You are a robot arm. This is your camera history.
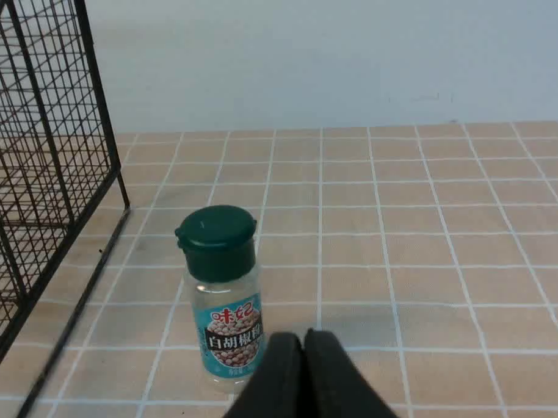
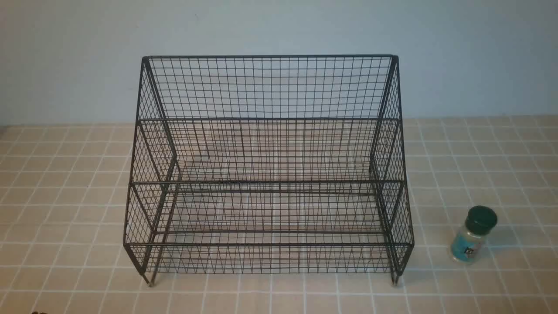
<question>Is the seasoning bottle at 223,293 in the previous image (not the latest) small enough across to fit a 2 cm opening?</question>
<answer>No</answer>
